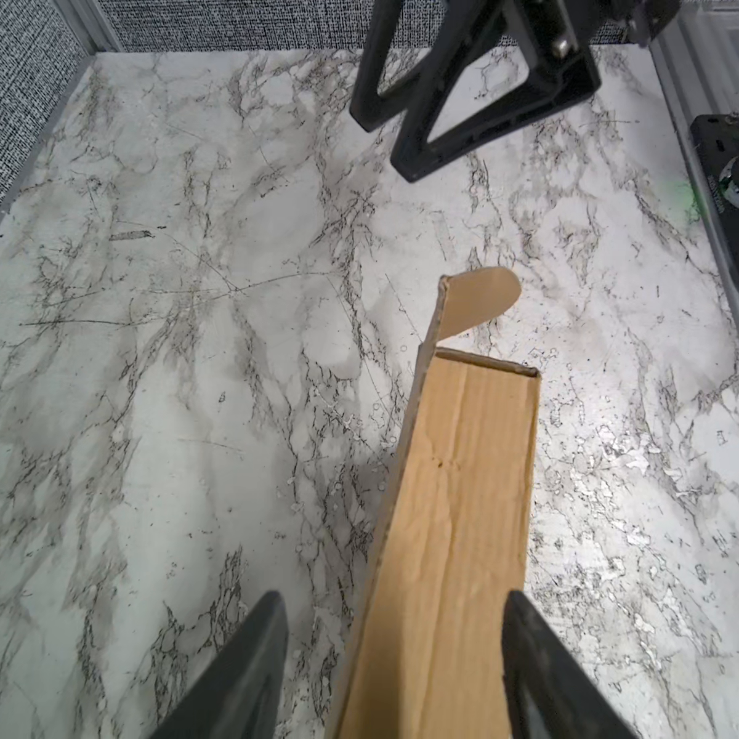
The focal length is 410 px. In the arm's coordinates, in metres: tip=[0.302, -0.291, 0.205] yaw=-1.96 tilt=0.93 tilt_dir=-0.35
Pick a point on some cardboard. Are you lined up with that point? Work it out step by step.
Cardboard: at (422, 660)
Going straight down, the gripper lands at: (391, 607)
Offset right in the picture: about 0.009 m
Offset up in the picture: about -0.014 m
Picture right, in the arm's axes = (cos(yaw), sin(yaw)) = (cos(-1.96), sin(-1.96)) = (-0.379, -0.925)
Picture up, in the arm's axes = (-sin(yaw), cos(yaw)) = (0.925, -0.379)
Move = offset right * picture right + offset up * picture up = 0.009 * (-0.379, -0.925) + (-0.014) * (0.925, -0.379) = (-0.016, -0.003) m
Goal = tip + move = (0.302, -0.291) + (-0.016, -0.003) = (0.286, -0.294) m
Length of the move = sqrt((-0.016)^2 + (-0.003)^2) = 0.016 m
Lined up (within 0.02 m)? 0.016 < 0.02, so yes
